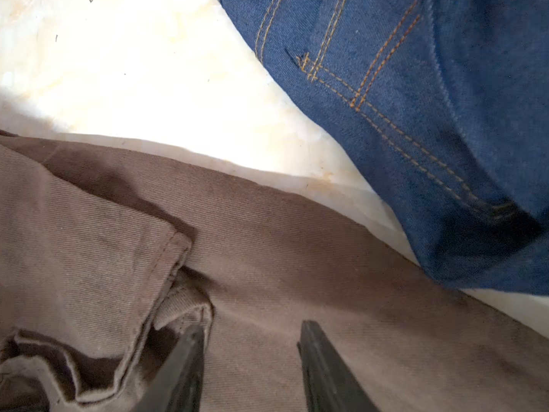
Q: From where the fingers are now, what move reaches the denim trousers @ (456, 92)? Give all three directions. I need it in centimeters. Format: JSON Positive means right and up and forward.
A: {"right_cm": 6.9, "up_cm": 8.0, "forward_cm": 3.0}
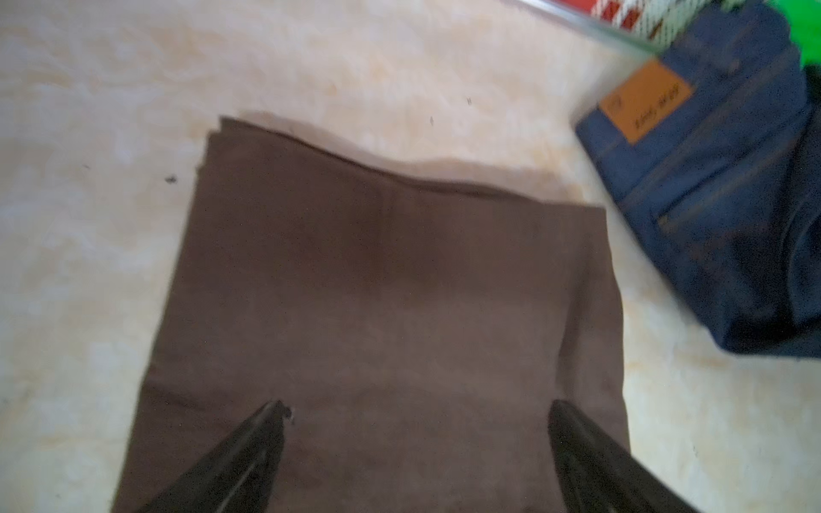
Q: From where the fingers are now, what move reaches the denim trousers @ (720, 200)? Give all three directions. I need it in centimeters. Format: JSON Count right and up and forward as positive.
A: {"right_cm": 28.4, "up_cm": 0.9, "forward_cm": 19.7}
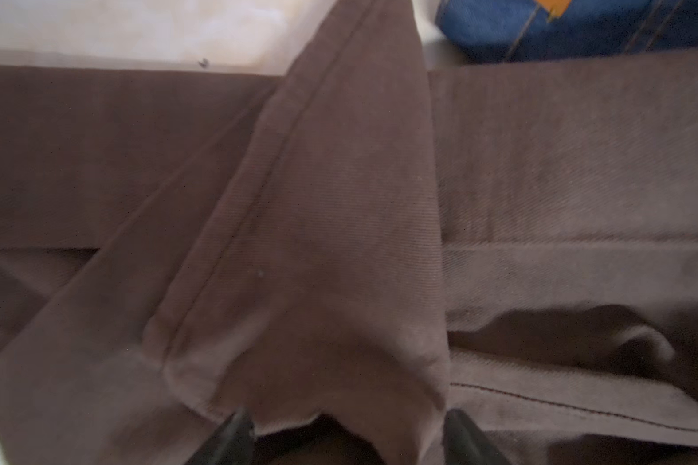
Q: From where the fingers are now, what move reaches the blue denim trousers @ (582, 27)? Give all three directions. I need it in centimeters. Format: JSON Count right and up and forward as positive.
A: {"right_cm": 10.7, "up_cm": 11.4, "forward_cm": 10.2}
